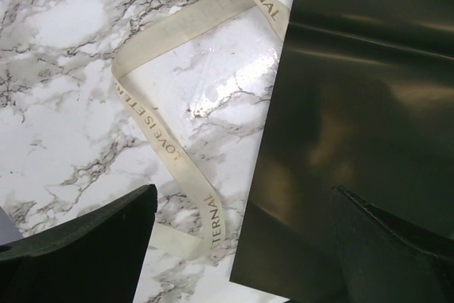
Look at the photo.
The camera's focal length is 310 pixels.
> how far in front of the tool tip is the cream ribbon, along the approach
18.5 cm.
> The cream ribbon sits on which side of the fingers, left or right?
Left.
